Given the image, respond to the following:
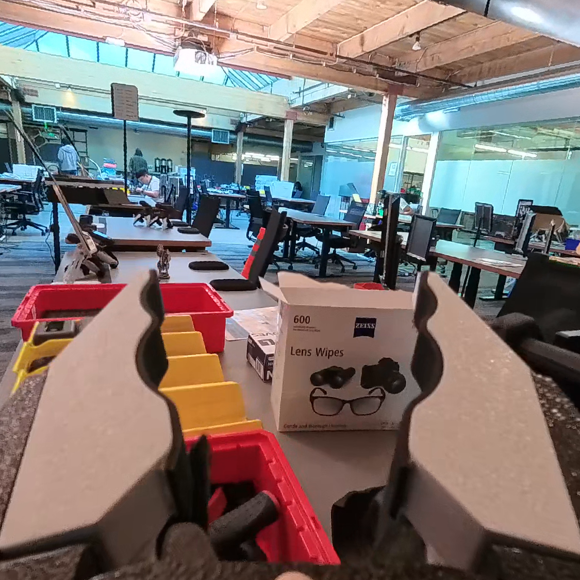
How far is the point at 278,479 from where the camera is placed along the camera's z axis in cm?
41.6

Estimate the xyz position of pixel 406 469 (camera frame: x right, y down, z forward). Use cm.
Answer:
(2.0, 3.2, 7.1)

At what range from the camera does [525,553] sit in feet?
0.185

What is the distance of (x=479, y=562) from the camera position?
0.061 m

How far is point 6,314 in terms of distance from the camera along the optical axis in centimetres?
323.9

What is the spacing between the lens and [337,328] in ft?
2.066

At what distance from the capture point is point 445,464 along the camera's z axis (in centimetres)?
6.9

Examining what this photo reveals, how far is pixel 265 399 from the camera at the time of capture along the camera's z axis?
75.9 cm

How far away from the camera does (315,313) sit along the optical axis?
0.618 meters

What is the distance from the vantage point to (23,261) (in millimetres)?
4906
